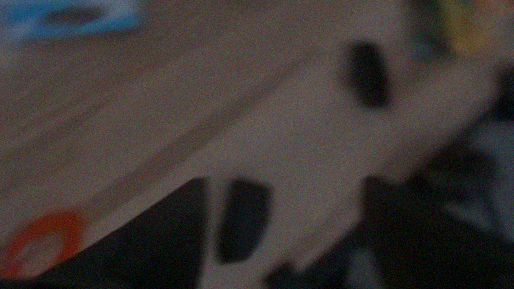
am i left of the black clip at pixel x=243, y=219 no
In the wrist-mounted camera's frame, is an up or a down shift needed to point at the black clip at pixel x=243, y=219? down
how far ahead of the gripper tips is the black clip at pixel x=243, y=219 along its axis roughly 13.9 cm
